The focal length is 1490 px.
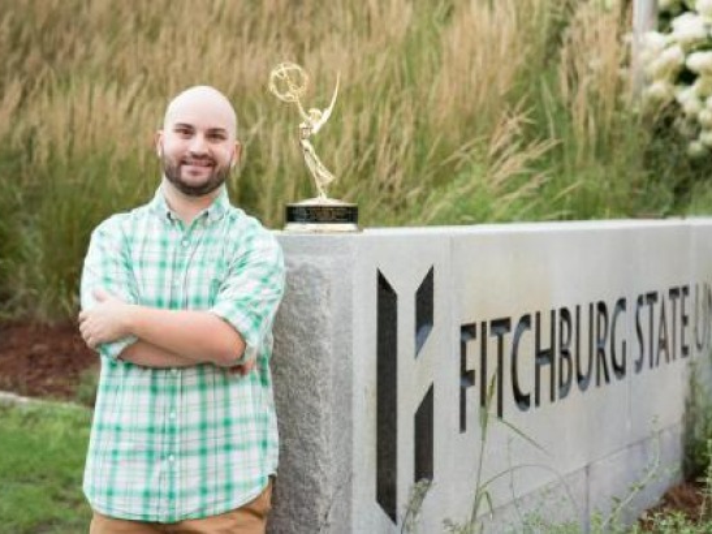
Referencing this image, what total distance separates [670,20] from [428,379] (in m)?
6.35

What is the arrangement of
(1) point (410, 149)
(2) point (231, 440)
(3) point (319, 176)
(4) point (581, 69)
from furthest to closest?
1. (4) point (581, 69)
2. (1) point (410, 149)
3. (3) point (319, 176)
4. (2) point (231, 440)

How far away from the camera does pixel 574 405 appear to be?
477 cm

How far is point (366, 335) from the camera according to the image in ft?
11.1

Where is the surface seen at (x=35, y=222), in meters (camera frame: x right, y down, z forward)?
(-1.69, -0.24, 7.85)

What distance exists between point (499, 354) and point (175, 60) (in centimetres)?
525

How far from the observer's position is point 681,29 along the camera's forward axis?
8.81 meters

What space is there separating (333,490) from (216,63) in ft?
17.9

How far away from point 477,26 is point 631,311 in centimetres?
335

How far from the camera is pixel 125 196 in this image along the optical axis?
7.38m

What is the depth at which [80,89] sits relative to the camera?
886 centimetres

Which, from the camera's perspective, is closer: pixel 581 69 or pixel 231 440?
pixel 231 440

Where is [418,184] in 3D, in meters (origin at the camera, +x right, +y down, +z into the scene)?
(0.30, -0.39, 7.04)

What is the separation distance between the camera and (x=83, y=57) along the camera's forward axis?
999 centimetres

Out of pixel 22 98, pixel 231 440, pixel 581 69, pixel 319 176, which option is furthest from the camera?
pixel 22 98

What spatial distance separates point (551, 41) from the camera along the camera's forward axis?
363 inches

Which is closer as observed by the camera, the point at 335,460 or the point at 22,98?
the point at 335,460

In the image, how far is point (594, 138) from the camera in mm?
7770

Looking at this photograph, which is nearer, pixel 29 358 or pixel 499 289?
pixel 499 289

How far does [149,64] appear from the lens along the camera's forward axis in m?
9.23

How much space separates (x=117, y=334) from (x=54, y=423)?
126 inches

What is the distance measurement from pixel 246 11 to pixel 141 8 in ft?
2.74

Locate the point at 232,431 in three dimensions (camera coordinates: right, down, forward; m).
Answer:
(-0.24, 0.33, 2.94)
